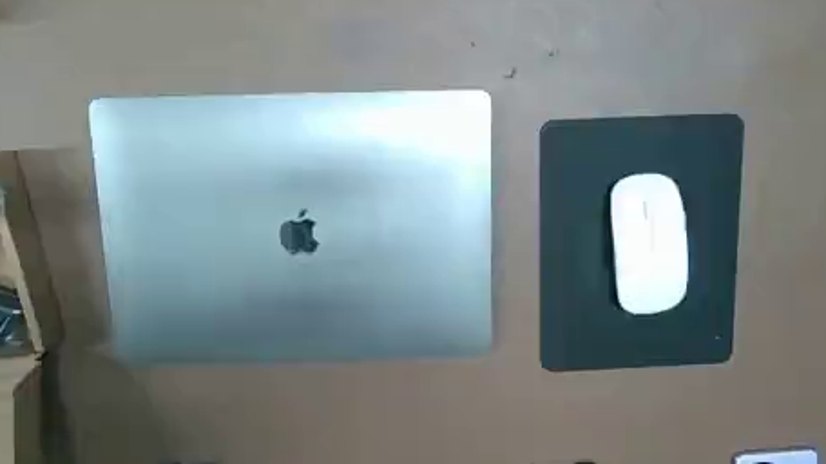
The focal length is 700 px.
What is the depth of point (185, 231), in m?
0.552
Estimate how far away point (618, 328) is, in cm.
58.4
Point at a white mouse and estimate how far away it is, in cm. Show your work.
Pixel: (649, 232)
Endpoints: (644, 174), (655, 313)
Apparent size = sqrt((655 - 644)**2 + (313 - 174)**2) = 139 px
Physical size ~ 11.2 cm
Depth = focal length * physical size / apparent size = 700 * 11.2 / 139 = 56.4 cm
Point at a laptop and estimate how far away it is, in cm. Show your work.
Pixel: (279, 225)
Endpoints: (104, 232), (490, 223)
Apparent size = sqrt((490 - 104)**2 + (232 - 223)**2) = 386 px
Physical size ~ 30.5 cm
Depth = focal length * physical size / apparent size = 700 * 30.5 / 386 = 55.3 cm
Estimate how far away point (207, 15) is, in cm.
52.2
